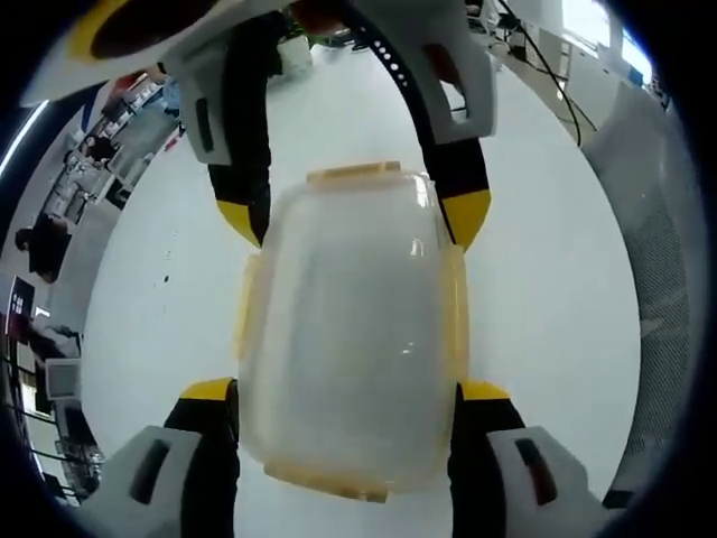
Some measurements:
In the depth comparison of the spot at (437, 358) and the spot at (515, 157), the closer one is the spot at (437, 358).
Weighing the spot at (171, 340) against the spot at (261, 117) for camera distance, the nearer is the spot at (261, 117).
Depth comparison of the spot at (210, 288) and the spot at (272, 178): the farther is the spot at (272, 178).
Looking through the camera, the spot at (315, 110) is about 32.1cm away.
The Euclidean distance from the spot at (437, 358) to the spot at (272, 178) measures 26.5cm.
